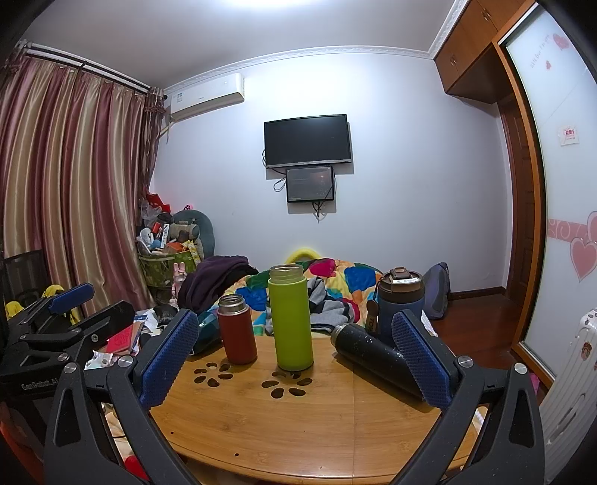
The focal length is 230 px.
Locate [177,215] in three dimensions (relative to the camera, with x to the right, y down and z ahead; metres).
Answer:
(-1.162, -0.326, 2.100)

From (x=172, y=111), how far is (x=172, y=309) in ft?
6.948

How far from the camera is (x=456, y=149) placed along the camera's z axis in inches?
63.81

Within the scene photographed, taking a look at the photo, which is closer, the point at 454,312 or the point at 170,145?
the point at 454,312

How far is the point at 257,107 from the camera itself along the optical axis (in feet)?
6.211

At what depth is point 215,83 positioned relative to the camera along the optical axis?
69.80 inches

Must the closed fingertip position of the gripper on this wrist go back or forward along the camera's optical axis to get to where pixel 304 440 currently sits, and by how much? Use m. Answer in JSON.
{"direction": "forward", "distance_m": 0.077}

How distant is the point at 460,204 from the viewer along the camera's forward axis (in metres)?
1.699

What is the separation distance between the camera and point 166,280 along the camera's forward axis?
1.810 metres

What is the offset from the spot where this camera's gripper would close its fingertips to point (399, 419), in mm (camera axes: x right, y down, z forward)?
(137, 185, 83)

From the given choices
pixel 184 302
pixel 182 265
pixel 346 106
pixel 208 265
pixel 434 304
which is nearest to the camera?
pixel 184 302

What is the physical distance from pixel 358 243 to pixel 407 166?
820 mm

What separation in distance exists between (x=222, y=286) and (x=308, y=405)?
0.914 meters

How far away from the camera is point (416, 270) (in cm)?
188.2

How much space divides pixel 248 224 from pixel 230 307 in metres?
1.785

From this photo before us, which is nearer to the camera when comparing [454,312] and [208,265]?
[208,265]

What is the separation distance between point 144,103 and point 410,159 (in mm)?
2771

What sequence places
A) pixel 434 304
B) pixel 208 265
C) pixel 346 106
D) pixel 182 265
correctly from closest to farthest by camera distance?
pixel 208 265 → pixel 182 265 → pixel 434 304 → pixel 346 106

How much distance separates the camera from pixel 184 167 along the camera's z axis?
212.0cm

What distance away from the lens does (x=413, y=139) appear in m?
1.697

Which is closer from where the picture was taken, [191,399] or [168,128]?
[191,399]

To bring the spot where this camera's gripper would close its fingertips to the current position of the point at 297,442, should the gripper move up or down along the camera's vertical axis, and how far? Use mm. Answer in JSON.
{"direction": "down", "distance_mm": 196}

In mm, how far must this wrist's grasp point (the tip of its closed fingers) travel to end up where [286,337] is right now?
246

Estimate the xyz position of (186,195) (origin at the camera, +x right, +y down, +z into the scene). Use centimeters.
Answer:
(-110.6, -53.9, 216.3)

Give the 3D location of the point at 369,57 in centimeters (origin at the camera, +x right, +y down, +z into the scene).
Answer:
(75.3, -188.6, 161.1)

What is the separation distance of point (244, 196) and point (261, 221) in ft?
0.912

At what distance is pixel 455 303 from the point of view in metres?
1.823
